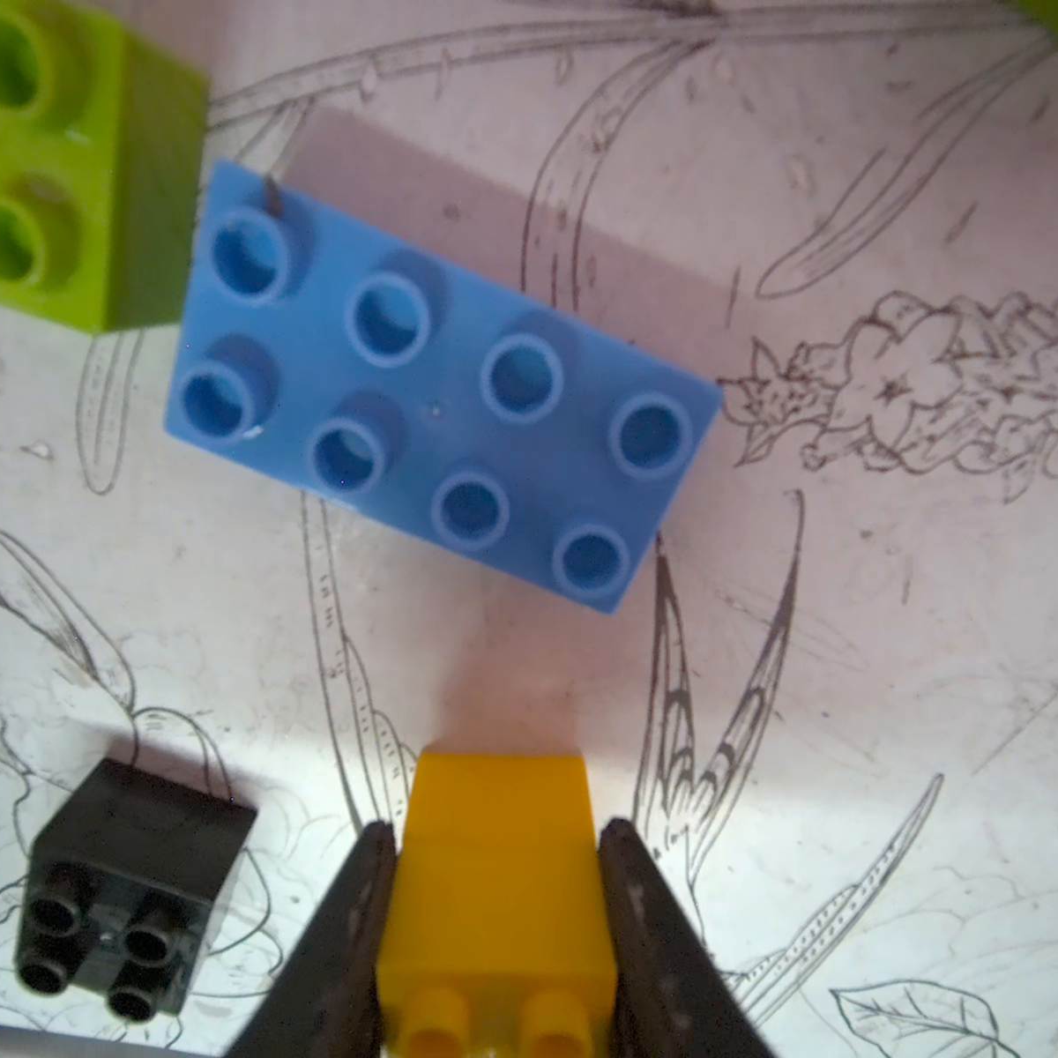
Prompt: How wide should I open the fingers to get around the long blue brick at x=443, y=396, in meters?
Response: around 0.031 m

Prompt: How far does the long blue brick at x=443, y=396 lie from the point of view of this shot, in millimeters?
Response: around 72 mm

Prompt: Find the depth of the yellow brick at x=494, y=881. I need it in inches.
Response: around 3.4 in

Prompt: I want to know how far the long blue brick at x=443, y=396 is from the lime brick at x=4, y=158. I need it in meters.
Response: around 0.053 m

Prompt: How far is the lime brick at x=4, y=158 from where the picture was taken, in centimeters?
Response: around 6.5 cm

